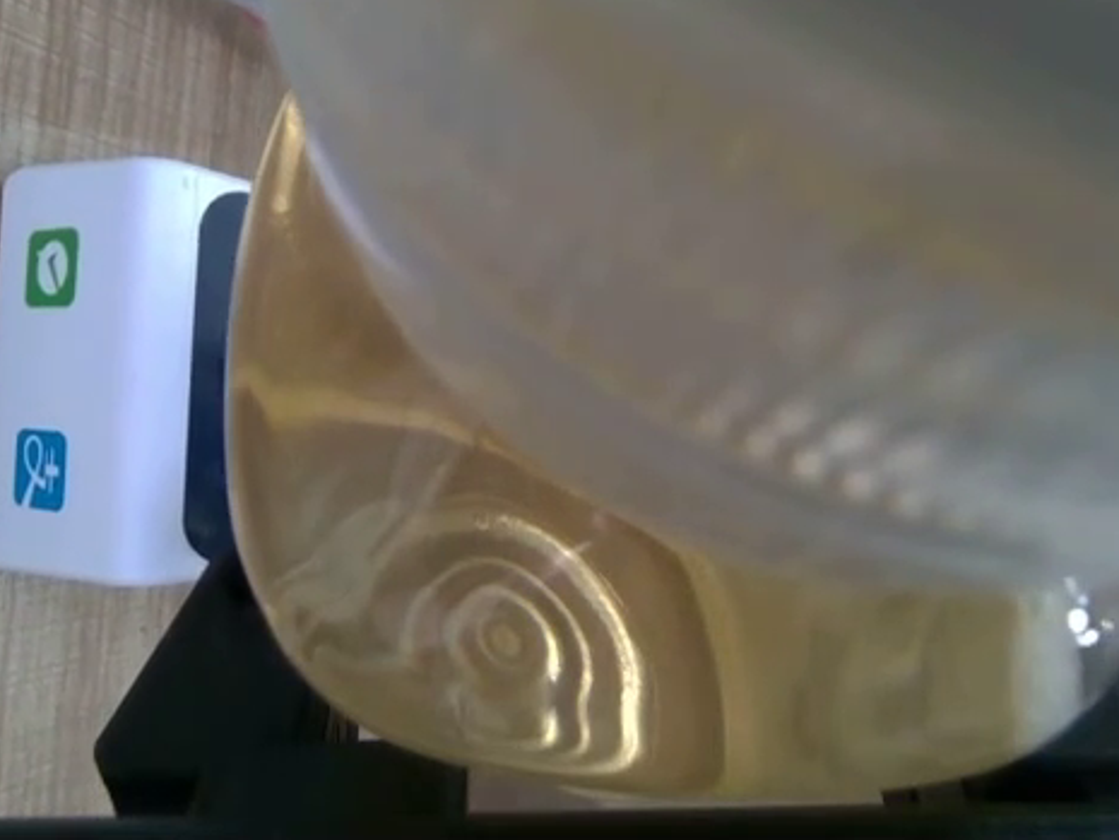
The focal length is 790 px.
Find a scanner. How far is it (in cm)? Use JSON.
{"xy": [83, 383], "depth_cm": 16.9}
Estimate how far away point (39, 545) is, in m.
0.172
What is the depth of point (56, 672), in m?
0.205
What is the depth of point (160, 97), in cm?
22.4
